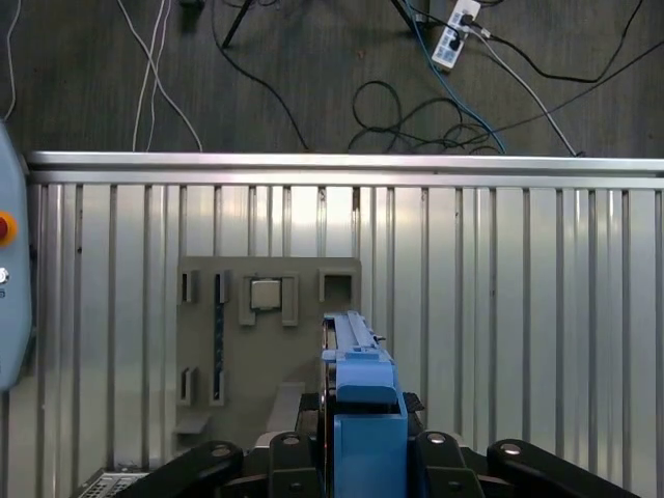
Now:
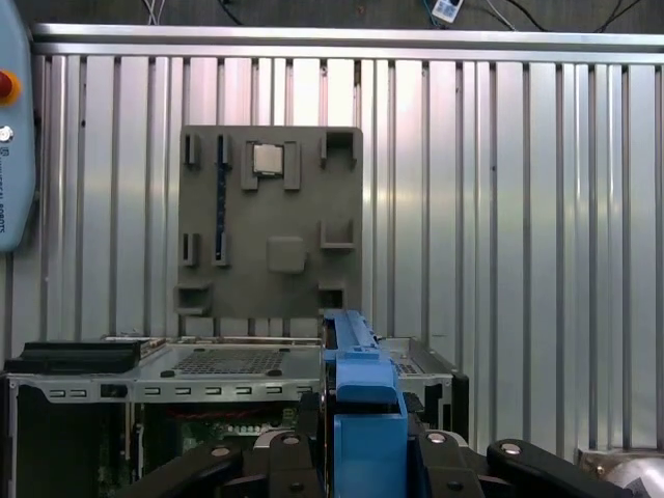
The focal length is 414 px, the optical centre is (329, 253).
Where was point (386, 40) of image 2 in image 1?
[384, 166]
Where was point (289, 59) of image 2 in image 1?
[287, 186]
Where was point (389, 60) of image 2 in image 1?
[388, 187]
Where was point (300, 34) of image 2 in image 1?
[297, 161]
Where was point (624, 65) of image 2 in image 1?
[624, 190]
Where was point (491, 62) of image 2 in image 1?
[491, 188]
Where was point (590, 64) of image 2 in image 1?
[591, 189]
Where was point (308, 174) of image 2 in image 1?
[306, 308]
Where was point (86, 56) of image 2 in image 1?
[82, 184]
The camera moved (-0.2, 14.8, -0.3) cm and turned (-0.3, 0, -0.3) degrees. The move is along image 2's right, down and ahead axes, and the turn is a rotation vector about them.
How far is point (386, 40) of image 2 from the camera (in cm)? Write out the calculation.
In image 1: (384, 166)
Lens distortion: small
With the camera's turn undone = (384, 166) rotated by (0.3, 0, 0.3) degrees = (385, 164)
Disparity in y = 164 - 40 = 124 px
Pixels from centre = 164 - 253 = -89 px
Depth = (focal length * move down - pixels from centre * move ahead) / disparity = (414 * 14.8 - (-89) * (-0.3)) / 124 = (6127.2 - 26.7) / 124 = 6100.5 / 124 = 49.2 cm
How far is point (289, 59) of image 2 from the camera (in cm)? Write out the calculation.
In image 1: (287, 186)
Lens distortion: small
With the camera's turn undone = (287, 186) rotated by (0.3, 0, 0.3) degrees = (287, 184)
Disparity in y = 184 - 59 = 125 px
Pixels from centre = 184 - 253 = -69 px
Depth = (focal length * move down - pixels from centre * move ahead) / disparity = (414 * 14.8 - (-69) * (-0.3)) / 125 = (6127.2 - 20.7) / 125 = 6106.5 / 125 = 48.9 cm
